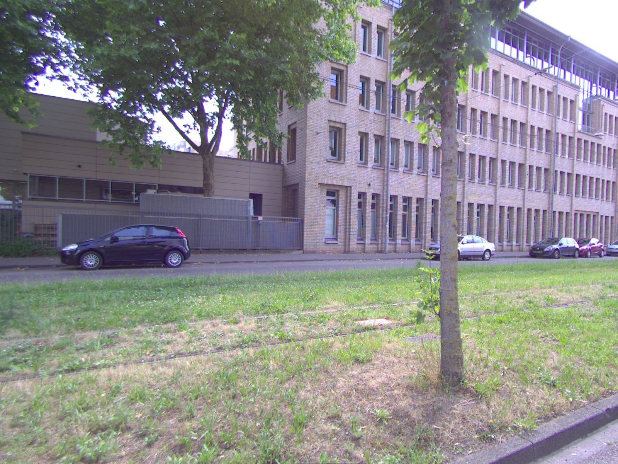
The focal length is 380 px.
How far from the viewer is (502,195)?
29.7 meters

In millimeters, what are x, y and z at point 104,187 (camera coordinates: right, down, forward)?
(-12601, -2634, 24422)

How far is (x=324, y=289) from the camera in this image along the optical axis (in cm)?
810

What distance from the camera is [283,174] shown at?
23.7 metres

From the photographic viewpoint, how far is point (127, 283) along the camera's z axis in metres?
8.90

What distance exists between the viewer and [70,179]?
22.8 meters

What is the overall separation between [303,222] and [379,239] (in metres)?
5.54

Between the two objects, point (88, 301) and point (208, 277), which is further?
point (208, 277)

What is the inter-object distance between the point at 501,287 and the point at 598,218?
37632mm

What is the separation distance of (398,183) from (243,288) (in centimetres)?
1871

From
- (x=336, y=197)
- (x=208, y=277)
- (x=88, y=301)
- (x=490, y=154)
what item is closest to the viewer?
(x=88, y=301)

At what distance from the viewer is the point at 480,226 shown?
2873cm

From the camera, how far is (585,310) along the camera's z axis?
687cm

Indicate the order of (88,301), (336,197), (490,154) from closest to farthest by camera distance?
(88,301), (336,197), (490,154)

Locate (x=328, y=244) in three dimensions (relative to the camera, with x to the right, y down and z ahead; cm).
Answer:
(115, 73, 2231)

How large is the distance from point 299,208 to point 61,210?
10.9 meters

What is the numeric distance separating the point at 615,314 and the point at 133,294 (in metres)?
8.93

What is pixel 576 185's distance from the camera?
114 ft

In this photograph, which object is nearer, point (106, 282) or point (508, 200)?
point (106, 282)

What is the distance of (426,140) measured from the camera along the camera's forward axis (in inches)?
131

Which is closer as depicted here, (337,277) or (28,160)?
(337,277)

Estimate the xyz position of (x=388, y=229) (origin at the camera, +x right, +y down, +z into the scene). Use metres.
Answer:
(5.36, -0.16, 25.10)

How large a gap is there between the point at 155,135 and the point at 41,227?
8757 mm
